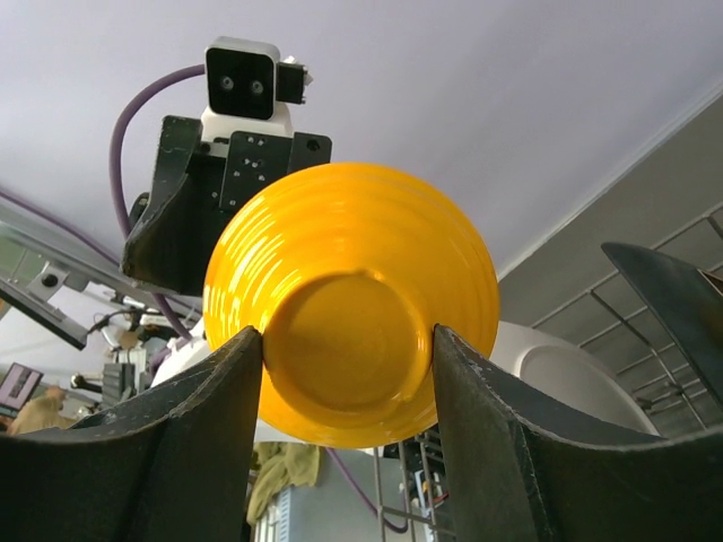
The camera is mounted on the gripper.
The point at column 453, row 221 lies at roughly 0.166 m from the camera.
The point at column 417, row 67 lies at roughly 0.607 m from the camera.
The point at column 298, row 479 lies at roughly 0.873 m from the camera.
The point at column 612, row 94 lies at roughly 0.651 m from the camera.
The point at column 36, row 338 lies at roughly 2.727 m from the camera.
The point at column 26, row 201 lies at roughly 0.674 m from the camera.
